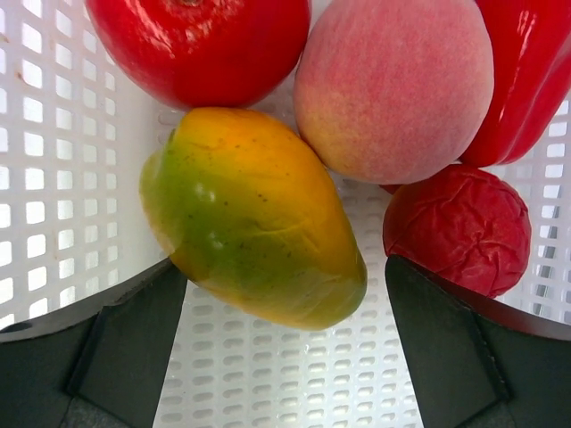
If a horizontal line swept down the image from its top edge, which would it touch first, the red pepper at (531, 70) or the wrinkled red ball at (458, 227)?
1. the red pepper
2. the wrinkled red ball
1.
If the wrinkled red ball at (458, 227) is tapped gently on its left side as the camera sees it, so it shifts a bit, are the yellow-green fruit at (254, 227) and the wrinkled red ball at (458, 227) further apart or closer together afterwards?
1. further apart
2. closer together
1.
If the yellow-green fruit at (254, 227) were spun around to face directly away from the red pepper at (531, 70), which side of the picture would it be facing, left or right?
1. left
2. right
1.
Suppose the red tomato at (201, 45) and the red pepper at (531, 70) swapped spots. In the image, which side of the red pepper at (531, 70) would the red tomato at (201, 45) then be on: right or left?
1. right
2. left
1.
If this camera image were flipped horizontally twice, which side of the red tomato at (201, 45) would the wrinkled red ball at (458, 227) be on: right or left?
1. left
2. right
2.
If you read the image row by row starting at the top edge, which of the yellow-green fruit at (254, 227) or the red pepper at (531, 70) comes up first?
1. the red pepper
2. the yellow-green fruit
1.
